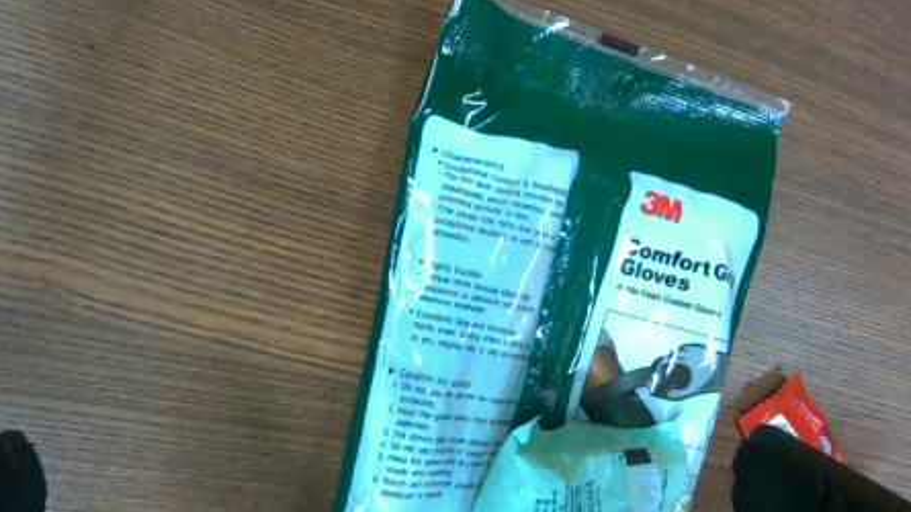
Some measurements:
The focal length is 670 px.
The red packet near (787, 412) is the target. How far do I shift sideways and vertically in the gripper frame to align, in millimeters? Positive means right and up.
(+149, -98)
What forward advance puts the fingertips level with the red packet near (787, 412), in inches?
5
